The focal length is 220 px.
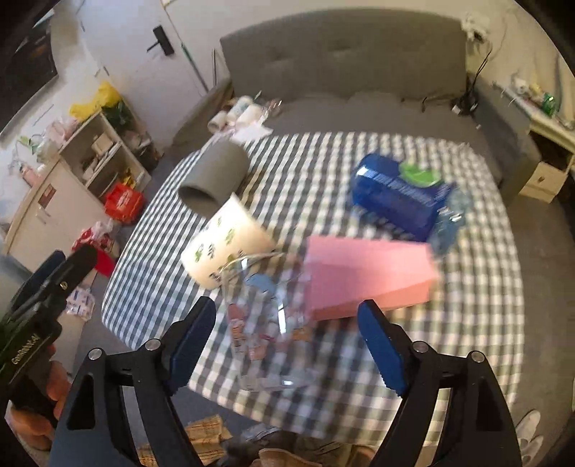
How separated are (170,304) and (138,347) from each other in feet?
0.261

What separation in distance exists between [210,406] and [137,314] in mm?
586

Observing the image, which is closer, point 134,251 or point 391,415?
point 391,415

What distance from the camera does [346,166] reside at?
27.8 centimetres

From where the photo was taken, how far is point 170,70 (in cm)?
98.0

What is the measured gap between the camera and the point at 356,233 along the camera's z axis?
0.730 feet

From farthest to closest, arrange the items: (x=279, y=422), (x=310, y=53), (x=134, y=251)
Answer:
(x=310, y=53), (x=134, y=251), (x=279, y=422)

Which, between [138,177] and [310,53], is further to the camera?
[138,177]

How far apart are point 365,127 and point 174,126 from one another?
1.510m

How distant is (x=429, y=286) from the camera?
0.138m

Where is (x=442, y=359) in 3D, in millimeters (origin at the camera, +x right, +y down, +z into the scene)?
(60, 46, 61)

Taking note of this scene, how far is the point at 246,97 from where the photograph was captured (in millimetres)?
910

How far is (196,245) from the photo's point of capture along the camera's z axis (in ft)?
0.647

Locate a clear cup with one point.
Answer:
(266, 323)

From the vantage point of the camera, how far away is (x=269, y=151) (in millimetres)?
347

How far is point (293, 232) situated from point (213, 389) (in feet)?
0.611

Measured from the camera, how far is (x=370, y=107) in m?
0.715

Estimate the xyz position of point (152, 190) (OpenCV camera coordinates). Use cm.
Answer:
(-105.3, -39.5, 146.9)
